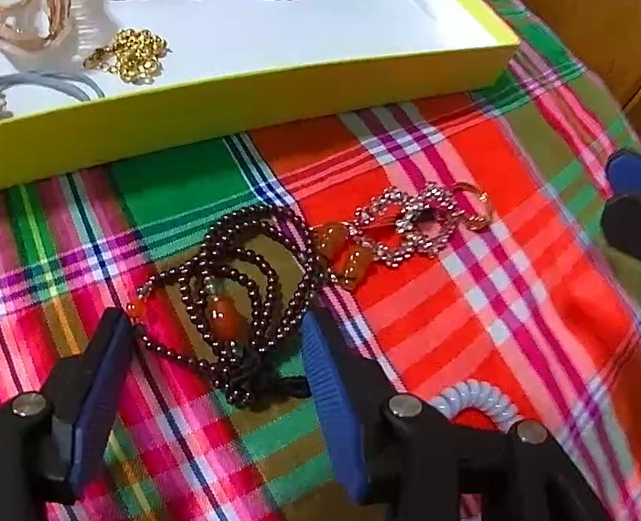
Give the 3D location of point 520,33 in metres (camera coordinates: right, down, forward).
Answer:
(0.158, -0.157, 0.278)

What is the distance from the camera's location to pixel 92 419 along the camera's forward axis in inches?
2.91

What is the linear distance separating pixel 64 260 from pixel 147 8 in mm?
133

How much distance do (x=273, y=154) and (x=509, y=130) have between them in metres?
0.135

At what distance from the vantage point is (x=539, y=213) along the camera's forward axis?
19.6 cm

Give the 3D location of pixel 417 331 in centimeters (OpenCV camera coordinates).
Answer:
(3.3, 2.4, 14.9)

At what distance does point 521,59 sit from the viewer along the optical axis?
25.9 centimetres

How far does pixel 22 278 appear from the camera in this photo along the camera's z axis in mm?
112

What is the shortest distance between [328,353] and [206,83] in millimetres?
84

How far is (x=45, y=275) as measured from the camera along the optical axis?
0.378 feet

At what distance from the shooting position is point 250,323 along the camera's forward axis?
129mm

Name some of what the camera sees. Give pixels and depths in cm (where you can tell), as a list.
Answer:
- dark bead necklace (243, 285)
- gold chain (135, 53)
- rhinestone bracelet (410, 219)
- yellow-green tray (193, 132): 14.2 cm
- white coil hair tie (475, 401)

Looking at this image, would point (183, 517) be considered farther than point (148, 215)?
No

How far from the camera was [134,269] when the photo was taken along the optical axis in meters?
0.126

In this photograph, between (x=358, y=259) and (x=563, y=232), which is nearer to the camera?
(x=358, y=259)

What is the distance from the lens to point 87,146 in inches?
4.78

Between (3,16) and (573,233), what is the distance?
0.275 m

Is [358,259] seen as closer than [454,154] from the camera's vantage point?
Yes
